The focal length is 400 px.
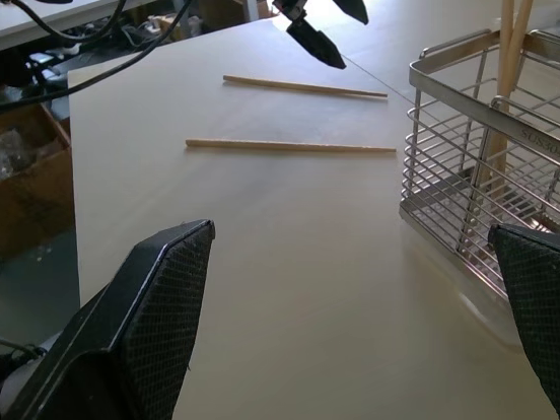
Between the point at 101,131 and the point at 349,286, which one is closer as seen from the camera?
the point at 349,286

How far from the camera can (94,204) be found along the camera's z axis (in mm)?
402

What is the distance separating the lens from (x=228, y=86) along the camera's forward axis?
553 mm

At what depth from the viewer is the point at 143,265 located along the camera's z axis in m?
0.072

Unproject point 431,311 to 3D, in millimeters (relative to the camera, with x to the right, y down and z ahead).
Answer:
(103, 69, 267)

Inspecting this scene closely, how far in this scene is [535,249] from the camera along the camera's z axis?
0.266 ft

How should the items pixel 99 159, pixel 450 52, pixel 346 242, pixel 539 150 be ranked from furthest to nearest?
1. pixel 99 159
2. pixel 346 242
3. pixel 450 52
4. pixel 539 150

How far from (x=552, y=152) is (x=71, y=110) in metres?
0.566

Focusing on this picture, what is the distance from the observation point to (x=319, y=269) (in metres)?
0.307

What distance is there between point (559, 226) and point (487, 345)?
0.339 ft

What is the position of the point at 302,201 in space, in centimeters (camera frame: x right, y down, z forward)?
(2.1, -0.8, 36.7)

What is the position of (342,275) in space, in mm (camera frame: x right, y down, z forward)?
(47, 49, 299)

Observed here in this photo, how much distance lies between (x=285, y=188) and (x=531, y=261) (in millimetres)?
307

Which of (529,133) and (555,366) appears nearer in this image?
(555,366)

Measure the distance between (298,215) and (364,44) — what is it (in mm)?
382

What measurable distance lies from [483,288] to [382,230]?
0.288ft

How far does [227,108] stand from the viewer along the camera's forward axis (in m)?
0.511

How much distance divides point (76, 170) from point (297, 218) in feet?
0.873

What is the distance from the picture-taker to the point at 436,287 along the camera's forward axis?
0.280m

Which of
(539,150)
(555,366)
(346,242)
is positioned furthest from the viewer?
(346,242)

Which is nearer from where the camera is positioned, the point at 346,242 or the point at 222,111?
the point at 346,242

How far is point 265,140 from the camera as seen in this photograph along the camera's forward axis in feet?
1.470

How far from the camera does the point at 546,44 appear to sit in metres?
0.234
